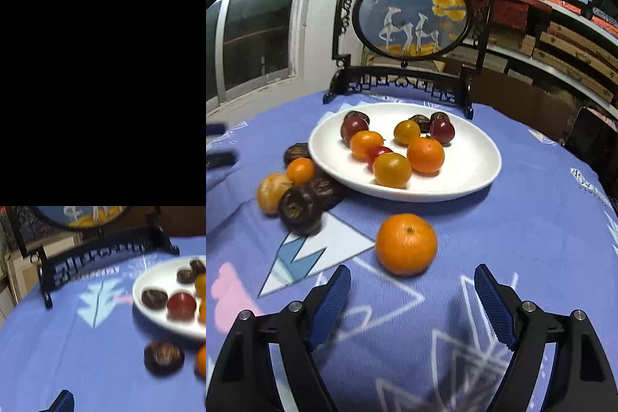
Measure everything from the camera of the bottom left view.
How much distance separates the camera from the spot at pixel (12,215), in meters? About 0.357 m from the camera.
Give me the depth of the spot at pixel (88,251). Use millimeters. Around 474 mm.
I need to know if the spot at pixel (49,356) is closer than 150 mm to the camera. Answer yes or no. no
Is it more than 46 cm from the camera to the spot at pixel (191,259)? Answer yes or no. no
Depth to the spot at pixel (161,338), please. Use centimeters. Close to 23.2 cm.
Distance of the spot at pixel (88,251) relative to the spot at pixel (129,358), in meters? Approximately 0.337 m.
